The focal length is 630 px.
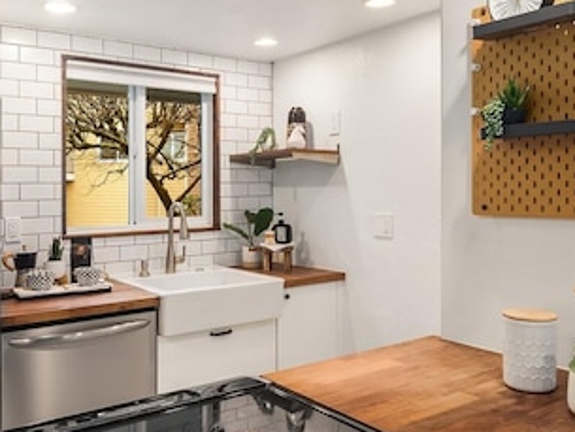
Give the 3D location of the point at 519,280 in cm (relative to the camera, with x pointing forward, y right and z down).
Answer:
(174, 64, 18)

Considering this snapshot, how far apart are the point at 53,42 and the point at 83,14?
0.39m

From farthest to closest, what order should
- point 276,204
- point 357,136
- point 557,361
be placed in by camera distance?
1. point 276,204
2. point 357,136
3. point 557,361

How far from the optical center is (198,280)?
3.47 m

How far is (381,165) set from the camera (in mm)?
3135

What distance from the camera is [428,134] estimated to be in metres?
2.88

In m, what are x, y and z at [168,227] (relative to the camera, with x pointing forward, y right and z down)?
(3.50, -0.67, 0.07)

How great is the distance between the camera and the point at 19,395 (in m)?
2.36

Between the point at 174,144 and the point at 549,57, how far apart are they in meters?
2.43

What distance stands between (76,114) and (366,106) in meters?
1.52

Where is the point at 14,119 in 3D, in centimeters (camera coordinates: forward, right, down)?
(301, -132, -46)

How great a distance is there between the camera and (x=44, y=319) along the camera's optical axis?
2406mm

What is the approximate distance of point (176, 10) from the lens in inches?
110

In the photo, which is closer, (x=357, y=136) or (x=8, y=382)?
(x=8, y=382)

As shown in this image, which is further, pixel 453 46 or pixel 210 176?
pixel 210 176

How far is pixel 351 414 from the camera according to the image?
50.3 inches

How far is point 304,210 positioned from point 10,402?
1.90m

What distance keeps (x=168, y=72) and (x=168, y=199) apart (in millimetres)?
712

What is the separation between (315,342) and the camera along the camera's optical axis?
331 centimetres

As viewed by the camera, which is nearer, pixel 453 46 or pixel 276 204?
pixel 453 46

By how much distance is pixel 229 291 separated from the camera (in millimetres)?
2895

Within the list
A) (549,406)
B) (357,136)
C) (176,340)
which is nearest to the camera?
(549,406)

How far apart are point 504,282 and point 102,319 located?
1.62m
